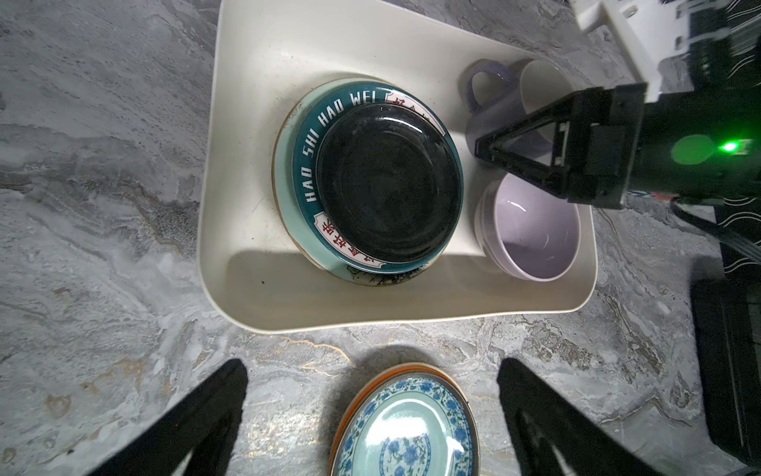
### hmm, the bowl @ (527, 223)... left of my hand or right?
I'm going with right.

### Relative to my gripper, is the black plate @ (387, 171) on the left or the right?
I'd say right.

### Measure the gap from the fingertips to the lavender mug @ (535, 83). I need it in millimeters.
It measures 299 millimeters.

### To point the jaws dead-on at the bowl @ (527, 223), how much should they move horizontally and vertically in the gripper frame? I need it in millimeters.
Go 185 millimeters right and 55 millimeters down.

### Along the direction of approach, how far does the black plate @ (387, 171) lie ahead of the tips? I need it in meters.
Around 0.211 meters to go.

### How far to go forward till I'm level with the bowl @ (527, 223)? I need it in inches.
About 8.7 inches along the axis.

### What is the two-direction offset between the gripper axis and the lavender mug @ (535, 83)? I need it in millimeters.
Move 164 millimeters right and 86 millimeters up.

